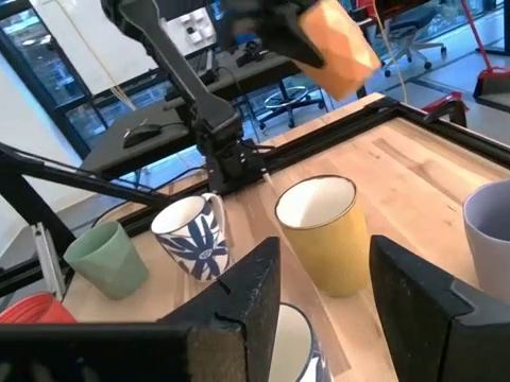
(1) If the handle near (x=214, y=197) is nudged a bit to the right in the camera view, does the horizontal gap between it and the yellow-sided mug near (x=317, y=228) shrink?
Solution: yes
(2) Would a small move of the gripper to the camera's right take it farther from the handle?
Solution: yes
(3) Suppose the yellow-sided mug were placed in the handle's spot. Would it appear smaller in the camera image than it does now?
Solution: yes
